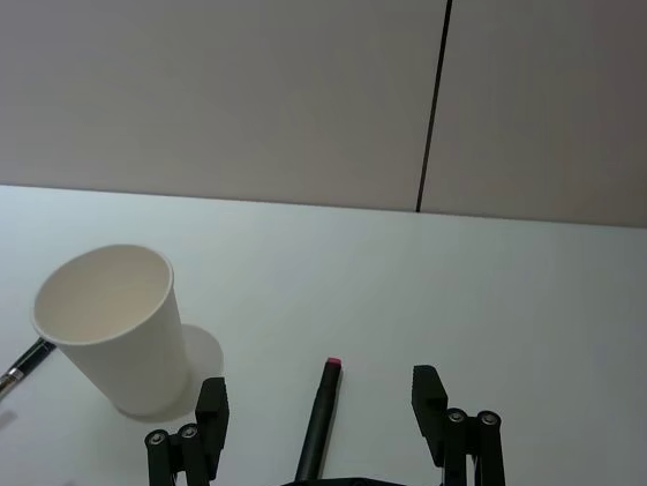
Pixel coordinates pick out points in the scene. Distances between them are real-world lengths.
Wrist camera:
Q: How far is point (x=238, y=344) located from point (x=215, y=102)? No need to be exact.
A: 24 cm
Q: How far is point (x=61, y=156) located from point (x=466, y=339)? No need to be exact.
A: 49 cm
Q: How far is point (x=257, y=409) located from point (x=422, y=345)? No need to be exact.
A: 15 cm
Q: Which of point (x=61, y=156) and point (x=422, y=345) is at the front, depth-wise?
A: point (x=422, y=345)
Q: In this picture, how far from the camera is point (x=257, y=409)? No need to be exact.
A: 35 cm
